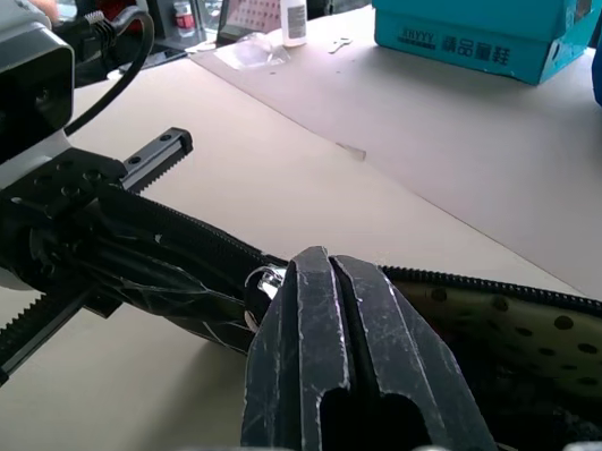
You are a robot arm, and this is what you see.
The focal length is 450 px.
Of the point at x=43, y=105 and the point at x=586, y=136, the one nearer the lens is the point at x=43, y=105.
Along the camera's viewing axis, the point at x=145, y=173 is 20.1 centimeters out.
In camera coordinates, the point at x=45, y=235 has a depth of 15.9 centimeters.
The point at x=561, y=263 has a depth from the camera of 26.3 centimeters.
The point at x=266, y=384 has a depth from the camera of 6.1 centimeters.
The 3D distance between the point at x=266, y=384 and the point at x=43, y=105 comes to 13.9 centimeters.
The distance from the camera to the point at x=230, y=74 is 56.3 centimeters.
